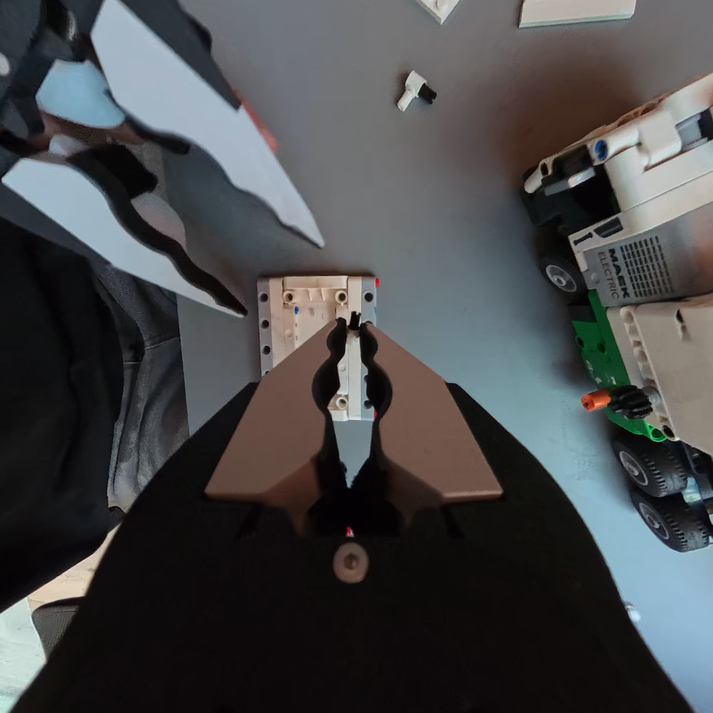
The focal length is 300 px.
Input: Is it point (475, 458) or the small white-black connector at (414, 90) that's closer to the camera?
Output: point (475, 458)
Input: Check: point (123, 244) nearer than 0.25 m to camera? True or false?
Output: true
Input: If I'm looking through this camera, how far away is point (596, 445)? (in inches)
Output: 6.8 in
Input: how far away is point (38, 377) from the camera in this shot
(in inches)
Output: 10.4 in
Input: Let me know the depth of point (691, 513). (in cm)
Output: 14.6 cm
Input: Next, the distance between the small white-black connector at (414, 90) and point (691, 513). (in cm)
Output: 25.1 cm
